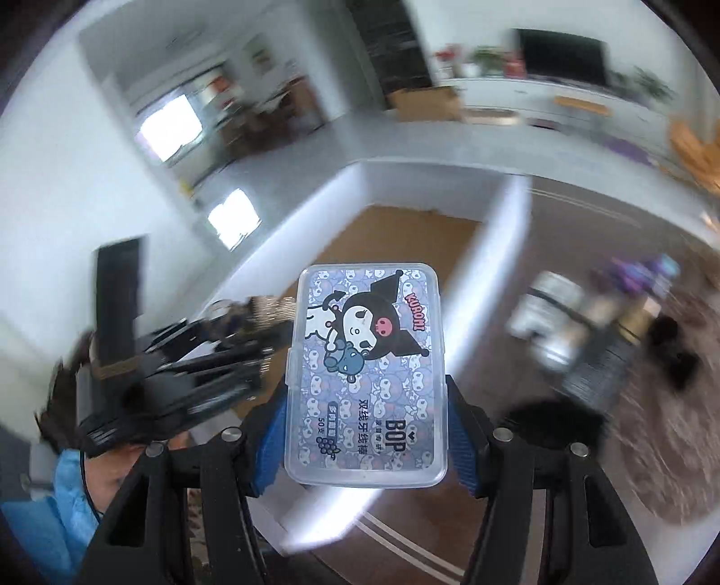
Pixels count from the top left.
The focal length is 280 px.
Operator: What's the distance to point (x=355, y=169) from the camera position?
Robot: 0.475 metres
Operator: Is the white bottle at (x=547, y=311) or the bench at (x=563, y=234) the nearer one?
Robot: The white bottle
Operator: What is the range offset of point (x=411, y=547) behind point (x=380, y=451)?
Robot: 0.088 metres
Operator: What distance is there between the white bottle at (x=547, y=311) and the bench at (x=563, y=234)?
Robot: 0.185 metres
